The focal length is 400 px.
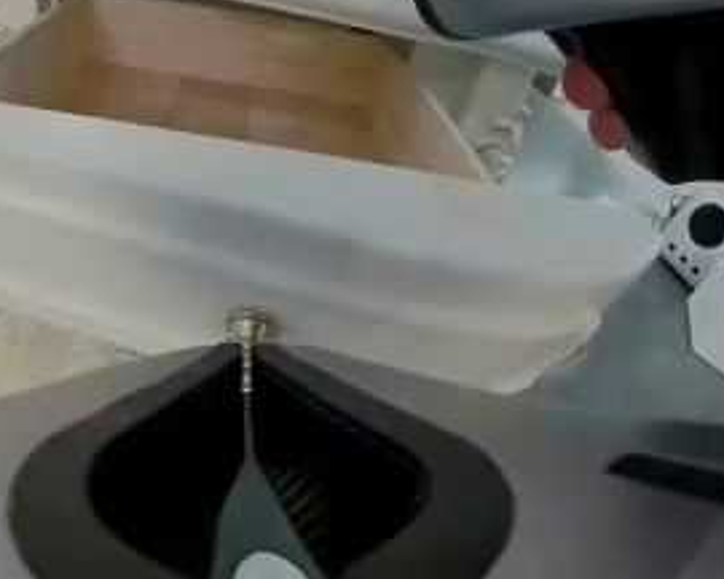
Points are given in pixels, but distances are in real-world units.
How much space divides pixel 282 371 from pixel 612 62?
0.356ft

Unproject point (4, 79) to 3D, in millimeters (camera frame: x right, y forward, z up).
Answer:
(-219, 161, 118)

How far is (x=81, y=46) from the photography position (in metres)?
0.257

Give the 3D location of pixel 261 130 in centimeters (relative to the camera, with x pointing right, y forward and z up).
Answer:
(-8.3, 32.0, 13.5)

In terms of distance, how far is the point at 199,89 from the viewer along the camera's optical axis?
1.059 feet

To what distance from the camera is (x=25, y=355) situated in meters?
0.310

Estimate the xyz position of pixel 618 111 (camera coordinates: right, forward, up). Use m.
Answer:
(0.072, 0.100, 0.043)

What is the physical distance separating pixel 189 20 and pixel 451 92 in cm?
26.0

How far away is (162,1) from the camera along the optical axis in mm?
261

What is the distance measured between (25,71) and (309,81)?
262 mm

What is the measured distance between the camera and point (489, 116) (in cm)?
37.6

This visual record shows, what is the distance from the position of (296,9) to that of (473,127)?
21.7cm

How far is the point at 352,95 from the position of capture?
0.381 metres

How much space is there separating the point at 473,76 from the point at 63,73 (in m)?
0.372

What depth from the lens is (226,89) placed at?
0.337 m

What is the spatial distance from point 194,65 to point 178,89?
0.114 ft

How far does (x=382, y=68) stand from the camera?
0.341 m

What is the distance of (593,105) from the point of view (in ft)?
0.333
